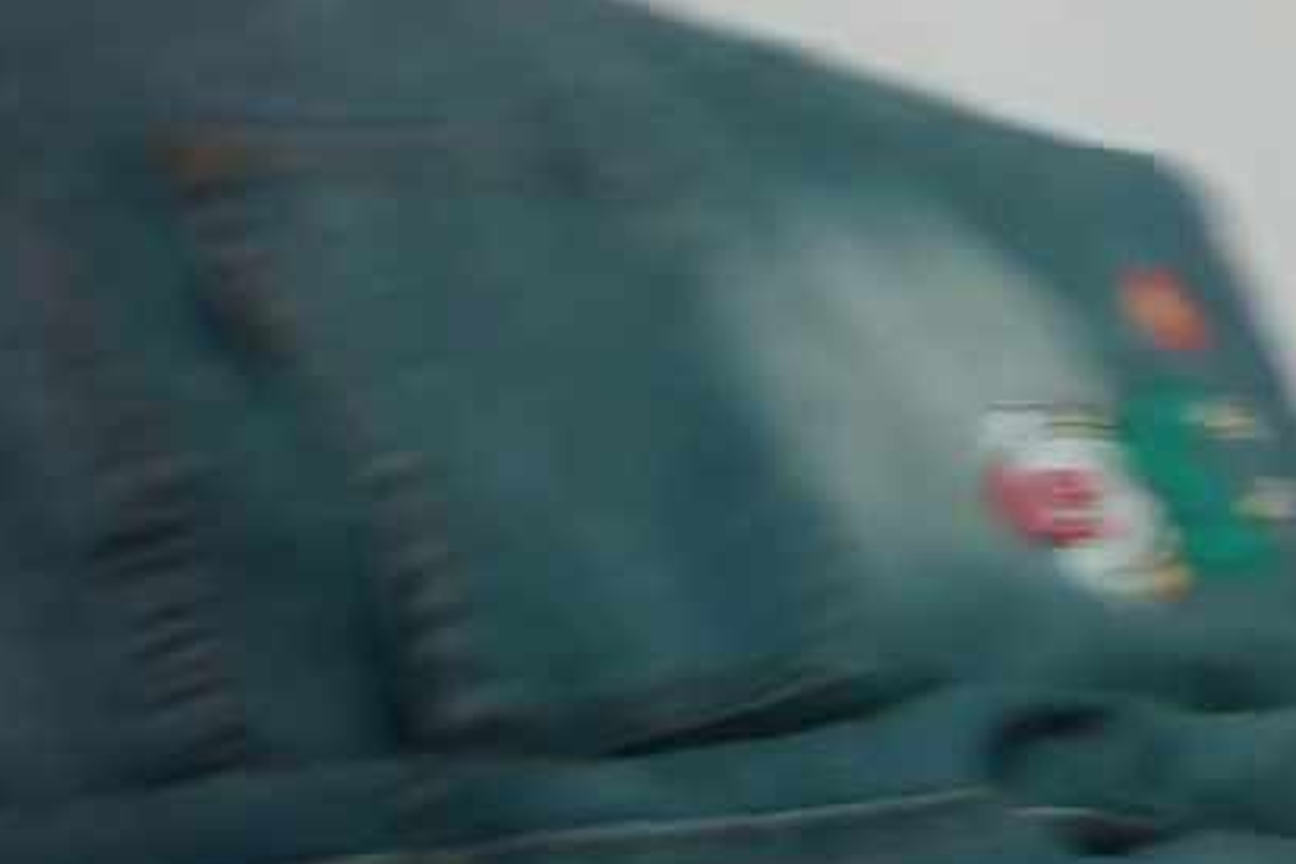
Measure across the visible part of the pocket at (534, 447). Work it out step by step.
True span ≈ 11.7 cm
Opposite edges: (420, 133), (641, 740)
Apparent span = √((641 - 420)² + (740 - 133)²) = 646 px
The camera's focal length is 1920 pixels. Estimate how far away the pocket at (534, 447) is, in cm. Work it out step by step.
Depth = focal length × true span / apparent span = 1920 × 11.7 / 646 = 34.8 cm
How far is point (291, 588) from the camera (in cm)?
27.6
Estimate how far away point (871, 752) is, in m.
0.351
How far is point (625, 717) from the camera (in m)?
0.313
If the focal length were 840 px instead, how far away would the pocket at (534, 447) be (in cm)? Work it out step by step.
Depth = focal length × true span / apparent span = 840 × 11.7 / 646 = 15.2 cm
